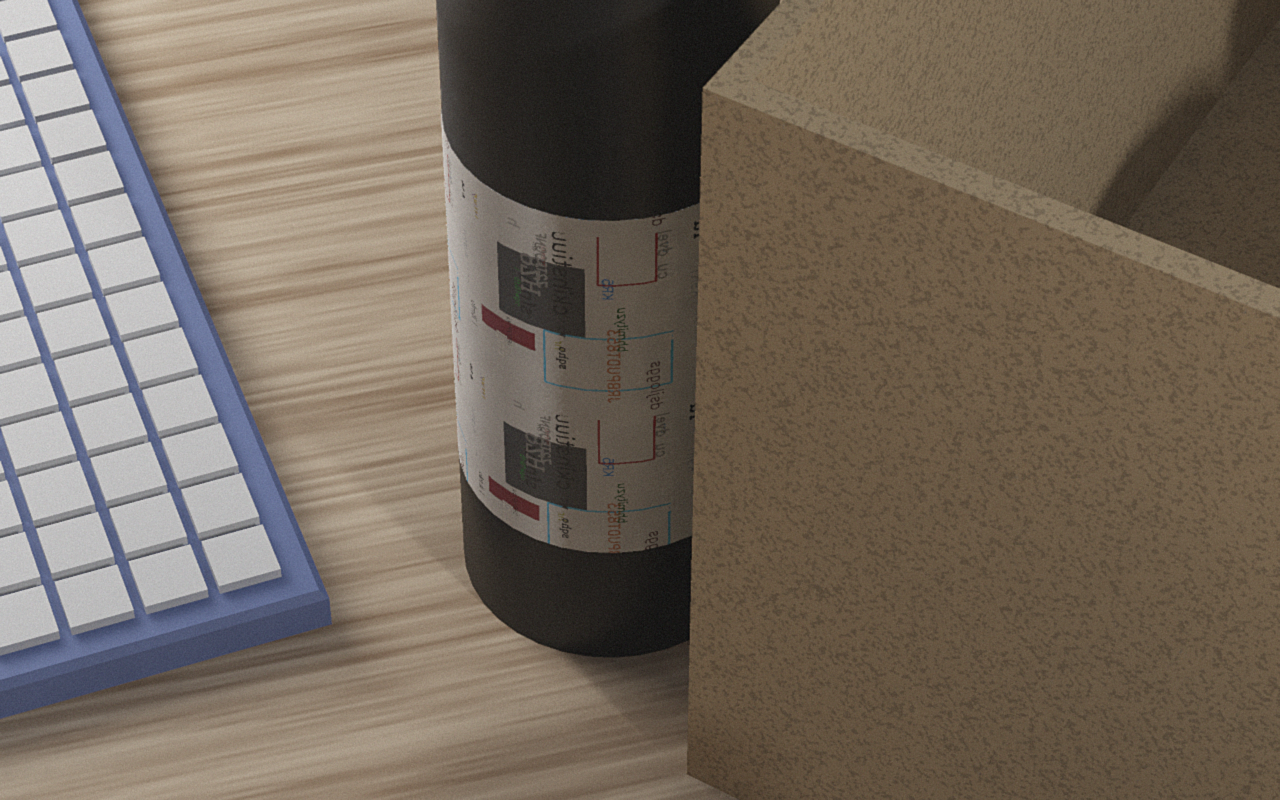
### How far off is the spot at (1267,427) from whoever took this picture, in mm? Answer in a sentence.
The camera sees the spot at (1267,427) at a depth of 633 millimeters.

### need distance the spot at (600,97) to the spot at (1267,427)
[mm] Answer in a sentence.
Measured in 3D, the distance from the spot at (600,97) to the spot at (1267,427) is 163 millimeters.

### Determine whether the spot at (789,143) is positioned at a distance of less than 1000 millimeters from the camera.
yes

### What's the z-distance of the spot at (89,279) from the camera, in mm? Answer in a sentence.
Along the camera's viewing axis, the spot at (89,279) is 915 millimeters out.

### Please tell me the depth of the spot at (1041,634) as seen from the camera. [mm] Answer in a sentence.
The range from the camera to the spot at (1041,634) is 708 millimeters.

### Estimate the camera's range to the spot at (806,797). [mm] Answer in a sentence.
The z-distance from the camera to the spot at (806,797) is 794 millimeters.

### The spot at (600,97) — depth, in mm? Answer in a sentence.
The spot at (600,97) sits 708 millimeters from the camera.

